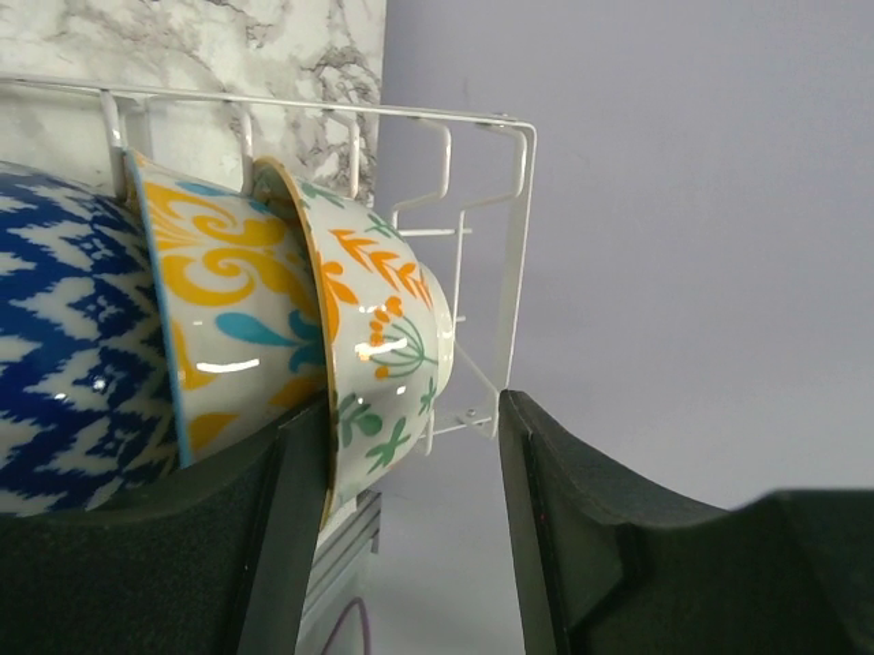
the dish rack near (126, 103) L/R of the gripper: left
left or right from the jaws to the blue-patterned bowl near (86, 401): left
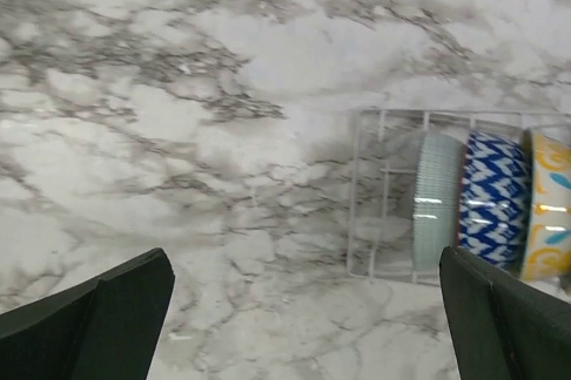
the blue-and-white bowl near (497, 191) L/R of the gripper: right
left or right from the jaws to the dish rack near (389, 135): right
